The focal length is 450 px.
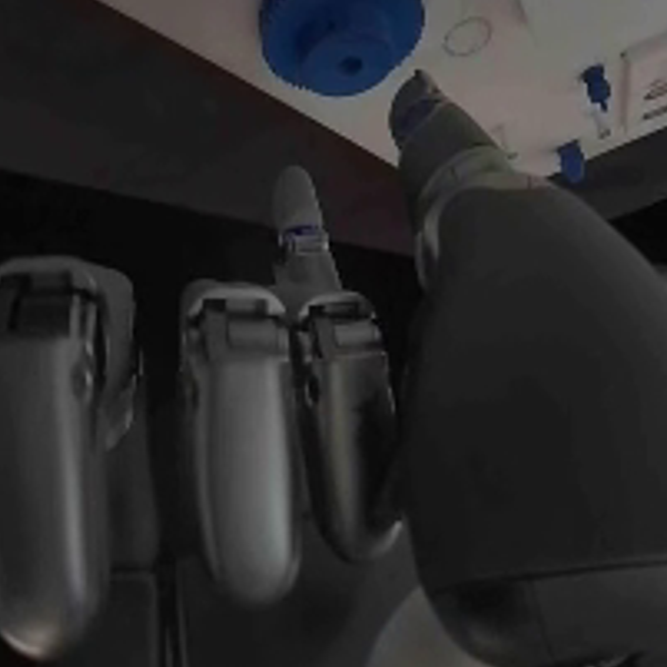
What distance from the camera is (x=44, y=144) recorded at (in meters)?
0.192

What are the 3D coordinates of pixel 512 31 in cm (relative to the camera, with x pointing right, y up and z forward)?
(7.9, 10.7, 16.8)

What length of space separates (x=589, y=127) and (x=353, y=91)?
0.729 ft

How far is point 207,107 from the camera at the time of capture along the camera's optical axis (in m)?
0.199

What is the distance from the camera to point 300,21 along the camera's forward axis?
13.0 centimetres

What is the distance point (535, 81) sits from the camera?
0.210 meters

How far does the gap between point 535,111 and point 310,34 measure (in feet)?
0.588

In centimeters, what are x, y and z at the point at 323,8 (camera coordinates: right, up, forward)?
(-0.5, 8.2, 12.6)

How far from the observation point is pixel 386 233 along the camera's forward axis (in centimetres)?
43.4

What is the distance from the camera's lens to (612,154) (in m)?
0.349

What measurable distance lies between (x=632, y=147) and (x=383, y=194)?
0.808 ft

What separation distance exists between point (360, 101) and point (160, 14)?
0.105 meters

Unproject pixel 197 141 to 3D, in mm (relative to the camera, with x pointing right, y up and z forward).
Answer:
(-74, 79, 222)

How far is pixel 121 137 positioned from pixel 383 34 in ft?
0.472

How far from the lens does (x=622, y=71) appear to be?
0.679 feet

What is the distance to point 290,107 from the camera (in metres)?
0.209

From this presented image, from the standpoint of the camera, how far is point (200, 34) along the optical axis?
5.80 inches
